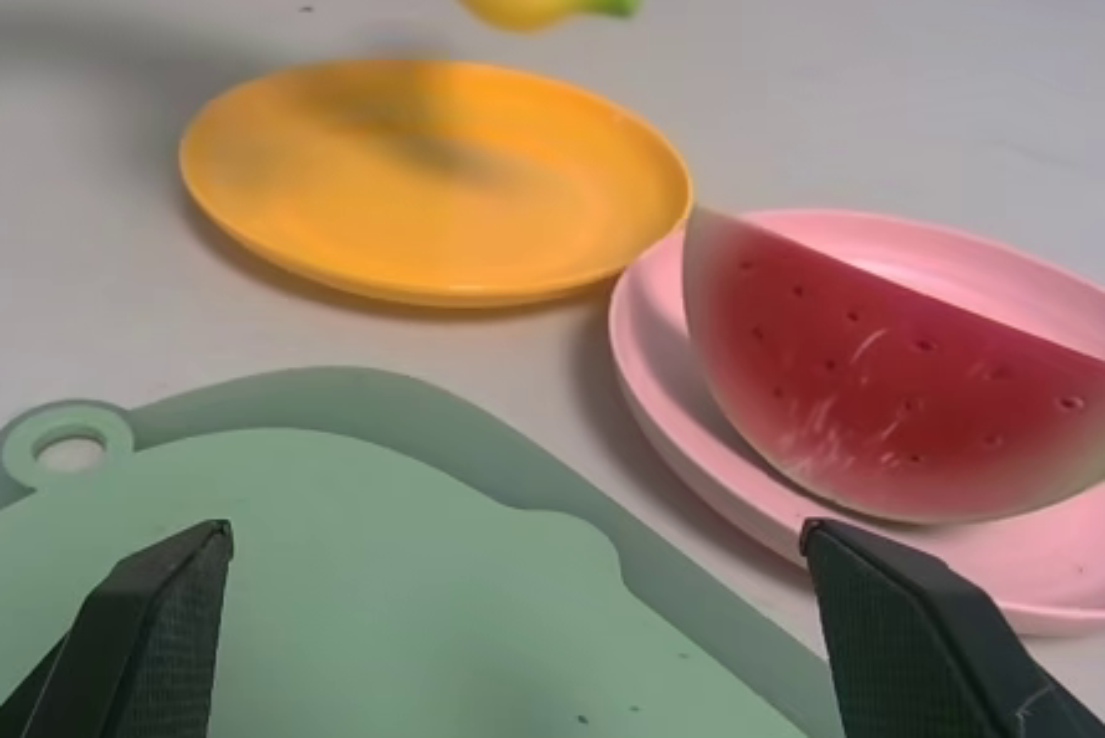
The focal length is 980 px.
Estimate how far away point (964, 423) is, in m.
0.239
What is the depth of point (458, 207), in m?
0.400
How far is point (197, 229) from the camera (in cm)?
37.8
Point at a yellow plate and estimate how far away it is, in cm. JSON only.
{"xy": [425, 185], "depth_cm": 41.3}
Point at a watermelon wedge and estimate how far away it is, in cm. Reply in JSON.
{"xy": [900, 403], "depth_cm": 24.5}
